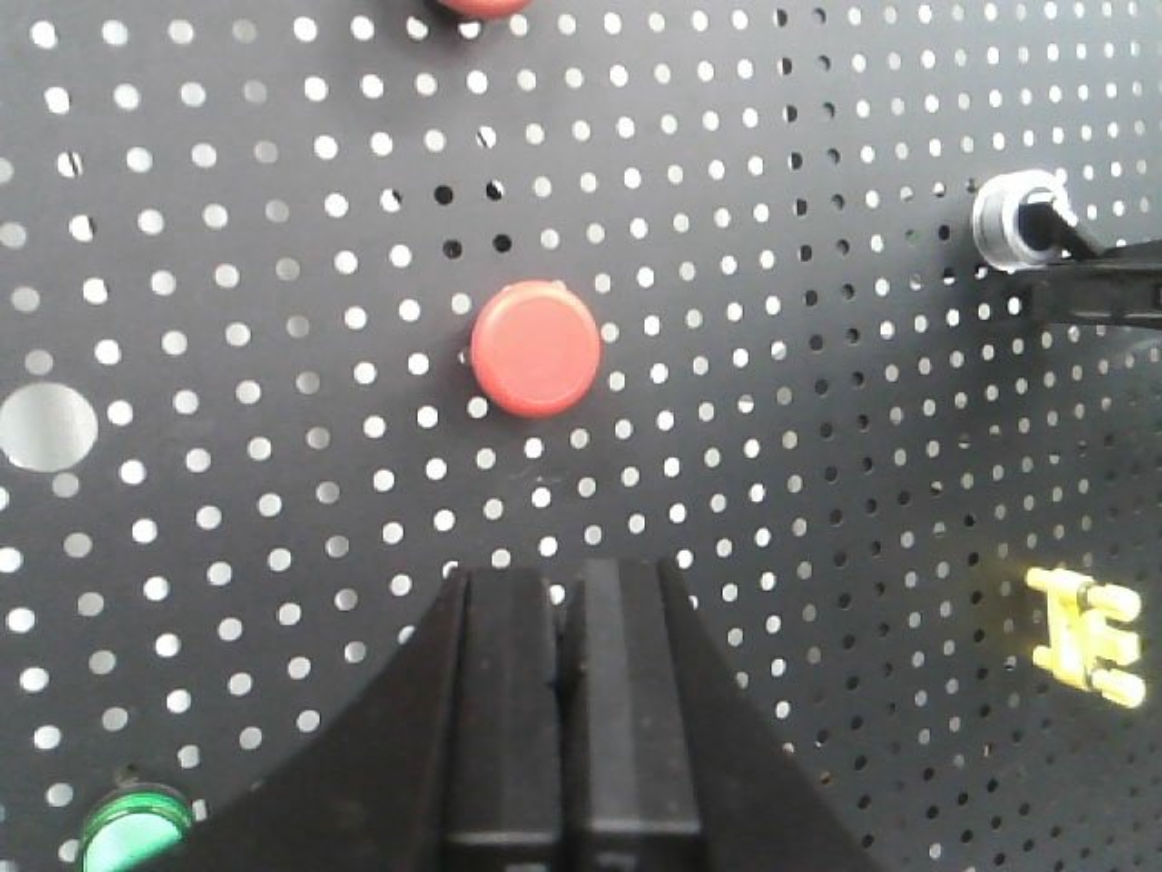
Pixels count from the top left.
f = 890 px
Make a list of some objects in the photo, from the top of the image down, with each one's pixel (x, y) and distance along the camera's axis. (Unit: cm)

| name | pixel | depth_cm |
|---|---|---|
| black pegboard | [262, 240] | 24.5 |
| red round button | [536, 347] | 25.6 |
| yellow plastic part | [1084, 651] | 33.4 |
| green round button | [129, 829] | 23.1 |

